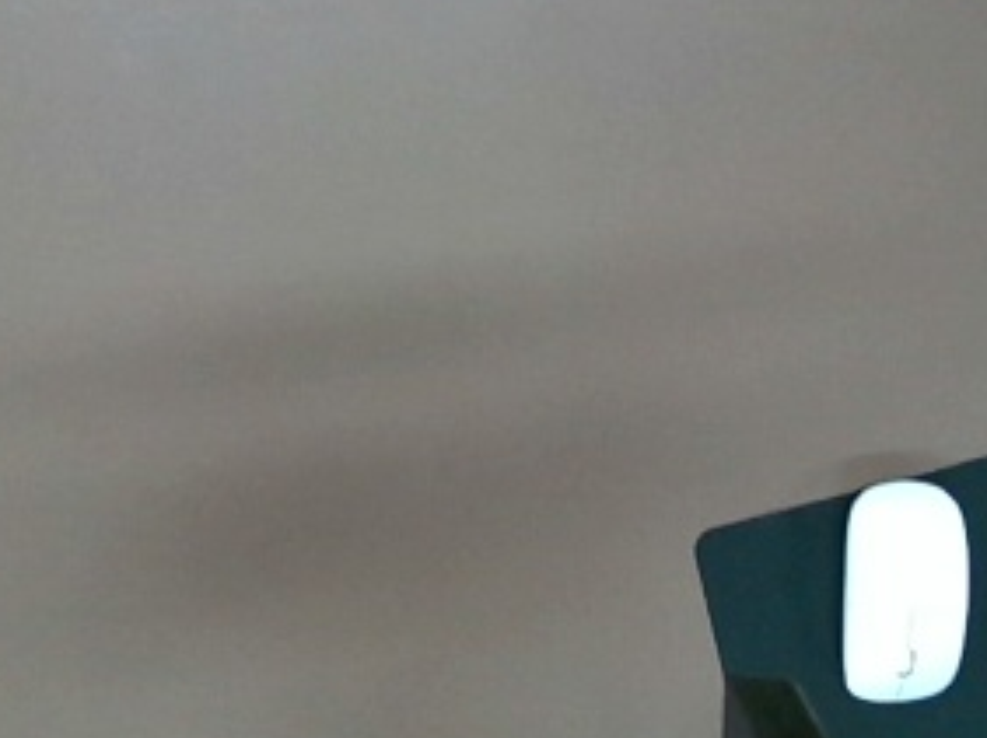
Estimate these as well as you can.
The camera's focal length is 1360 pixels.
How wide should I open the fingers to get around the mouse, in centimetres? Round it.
6
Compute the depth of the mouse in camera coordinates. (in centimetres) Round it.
64
